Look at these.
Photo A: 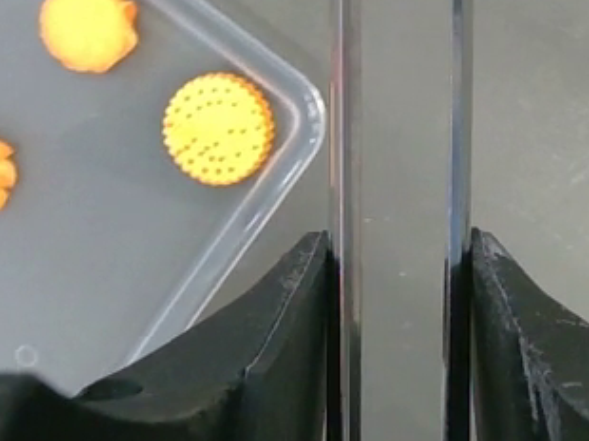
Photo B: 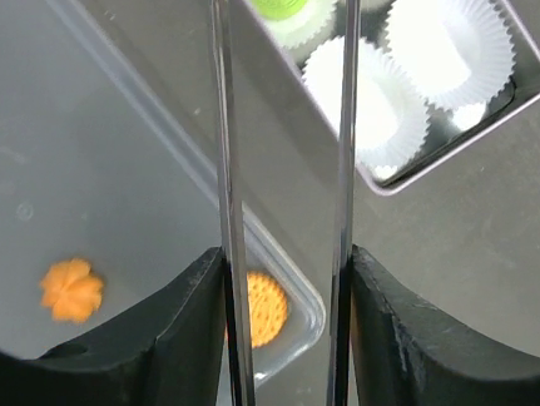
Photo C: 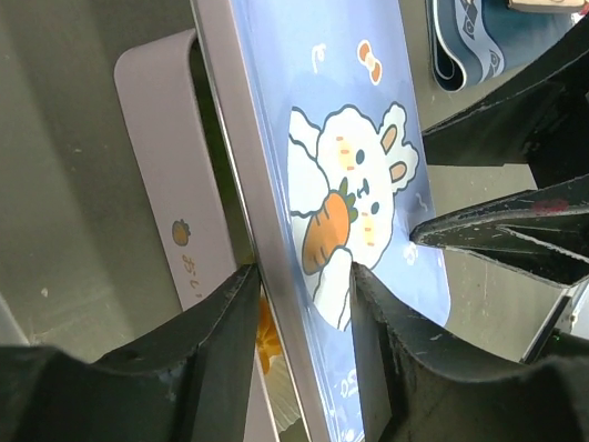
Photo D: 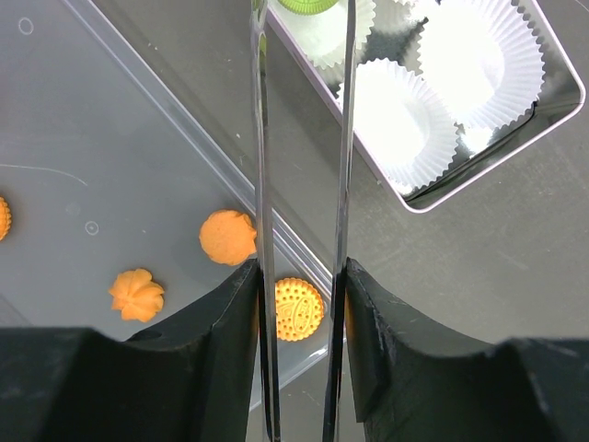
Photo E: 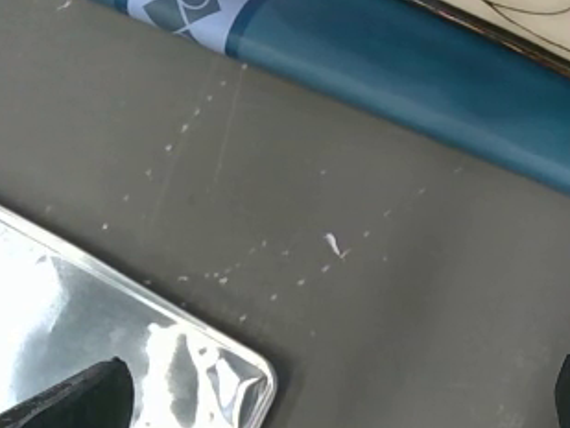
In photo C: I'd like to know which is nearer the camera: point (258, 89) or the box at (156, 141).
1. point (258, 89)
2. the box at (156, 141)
1. point (258, 89)
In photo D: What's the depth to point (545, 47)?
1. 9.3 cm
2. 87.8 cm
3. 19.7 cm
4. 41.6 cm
3. 19.7 cm
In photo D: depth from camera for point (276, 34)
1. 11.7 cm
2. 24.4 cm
2. 24.4 cm
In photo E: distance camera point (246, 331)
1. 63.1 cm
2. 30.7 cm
2. 30.7 cm
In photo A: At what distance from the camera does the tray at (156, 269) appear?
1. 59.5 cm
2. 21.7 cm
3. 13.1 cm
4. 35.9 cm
4. 35.9 cm
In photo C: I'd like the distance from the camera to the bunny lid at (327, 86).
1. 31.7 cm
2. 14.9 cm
2. 14.9 cm
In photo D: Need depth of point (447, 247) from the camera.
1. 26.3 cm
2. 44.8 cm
1. 26.3 cm
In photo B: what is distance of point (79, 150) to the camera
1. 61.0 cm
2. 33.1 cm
2. 33.1 cm
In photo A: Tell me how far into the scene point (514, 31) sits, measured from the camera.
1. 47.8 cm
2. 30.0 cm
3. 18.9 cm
2. 30.0 cm
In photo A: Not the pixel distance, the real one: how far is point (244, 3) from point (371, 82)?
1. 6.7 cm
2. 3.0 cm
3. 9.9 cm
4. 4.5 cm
1. 6.7 cm
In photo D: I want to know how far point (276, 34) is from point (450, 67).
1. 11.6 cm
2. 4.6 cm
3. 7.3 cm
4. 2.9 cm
1. 11.6 cm
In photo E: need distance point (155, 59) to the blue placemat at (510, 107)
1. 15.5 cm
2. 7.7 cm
1. 15.5 cm
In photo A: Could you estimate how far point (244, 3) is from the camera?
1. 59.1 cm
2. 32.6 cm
2. 32.6 cm
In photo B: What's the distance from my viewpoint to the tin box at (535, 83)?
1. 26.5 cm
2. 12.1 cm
1. 26.5 cm
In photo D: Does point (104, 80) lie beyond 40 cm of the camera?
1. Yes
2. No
2. No
